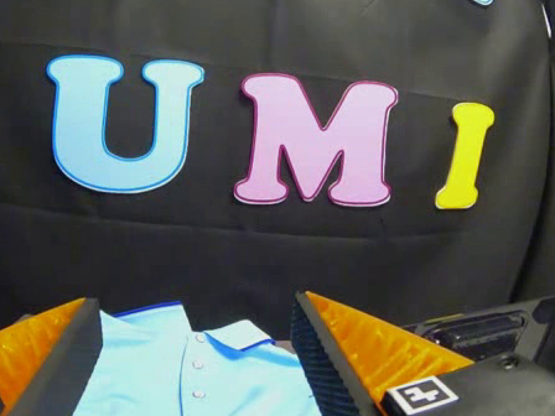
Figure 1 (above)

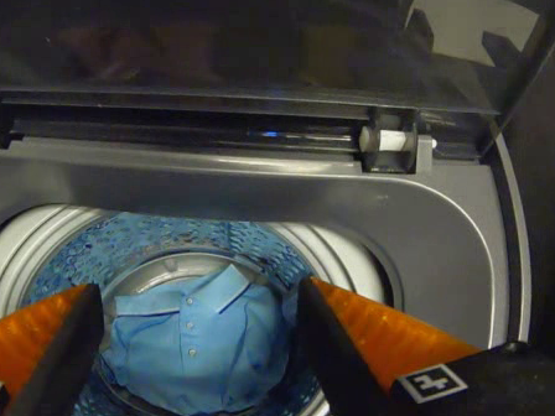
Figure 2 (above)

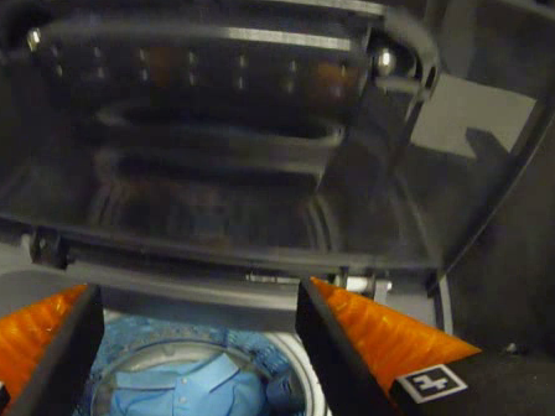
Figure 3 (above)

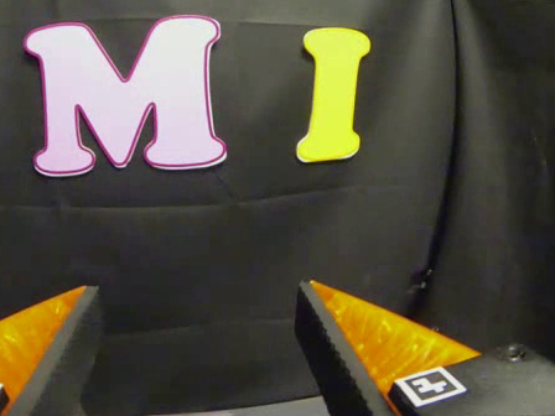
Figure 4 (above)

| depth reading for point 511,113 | 817mm |
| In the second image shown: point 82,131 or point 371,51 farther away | point 82,131 |
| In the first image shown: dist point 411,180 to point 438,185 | 88mm |
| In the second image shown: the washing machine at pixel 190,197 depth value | 236mm |
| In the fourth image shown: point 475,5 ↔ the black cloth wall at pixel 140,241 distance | 1017mm |
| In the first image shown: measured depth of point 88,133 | 714mm |
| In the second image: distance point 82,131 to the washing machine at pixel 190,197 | 79mm |
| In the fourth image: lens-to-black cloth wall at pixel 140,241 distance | 753mm |
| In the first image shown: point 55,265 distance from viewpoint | 762mm |
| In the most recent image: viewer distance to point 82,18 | 566mm |
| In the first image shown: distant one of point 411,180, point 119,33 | point 411,180 |
